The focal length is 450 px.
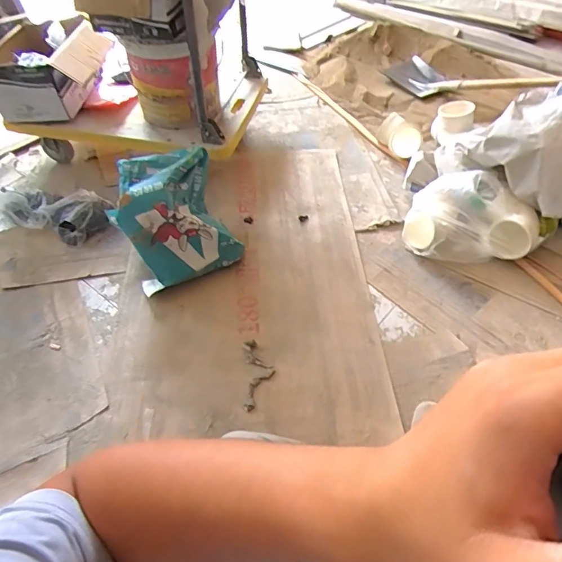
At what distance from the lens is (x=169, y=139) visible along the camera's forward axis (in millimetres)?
1554

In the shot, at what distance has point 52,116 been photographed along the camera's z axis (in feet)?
5.365

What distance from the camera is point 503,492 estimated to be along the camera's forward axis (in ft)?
0.472

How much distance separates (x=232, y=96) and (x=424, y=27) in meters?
1.303

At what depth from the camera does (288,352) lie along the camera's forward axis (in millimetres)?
1149

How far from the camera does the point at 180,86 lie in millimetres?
1399

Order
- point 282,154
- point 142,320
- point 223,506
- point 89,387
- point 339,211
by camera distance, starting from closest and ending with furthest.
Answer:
point 223,506 < point 89,387 < point 142,320 < point 339,211 < point 282,154

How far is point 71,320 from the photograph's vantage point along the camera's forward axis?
124.2 cm

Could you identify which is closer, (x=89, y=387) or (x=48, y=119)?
(x=89, y=387)

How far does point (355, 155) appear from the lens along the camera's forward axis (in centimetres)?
172.1

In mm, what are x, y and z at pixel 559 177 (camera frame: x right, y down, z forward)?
(754, -280, 1215)

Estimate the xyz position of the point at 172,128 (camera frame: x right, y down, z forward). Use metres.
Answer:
(-0.377, -0.530, 1.563)

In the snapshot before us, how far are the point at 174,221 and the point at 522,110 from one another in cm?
100.4

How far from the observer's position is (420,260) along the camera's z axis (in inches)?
53.32

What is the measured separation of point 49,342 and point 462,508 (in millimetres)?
1258

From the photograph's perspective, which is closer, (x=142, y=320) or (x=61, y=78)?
(x=142, y=320)

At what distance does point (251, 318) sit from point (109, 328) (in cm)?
38.8

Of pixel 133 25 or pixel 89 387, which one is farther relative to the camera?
pixel 133 25

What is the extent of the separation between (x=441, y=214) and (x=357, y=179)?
0.441 metres

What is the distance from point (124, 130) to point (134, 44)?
33.7 cm

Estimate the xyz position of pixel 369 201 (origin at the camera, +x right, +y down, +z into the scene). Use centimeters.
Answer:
(30.2, -27.1, 153.9)

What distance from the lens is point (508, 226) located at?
1.260 meters

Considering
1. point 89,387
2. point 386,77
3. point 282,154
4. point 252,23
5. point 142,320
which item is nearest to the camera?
point 89,387
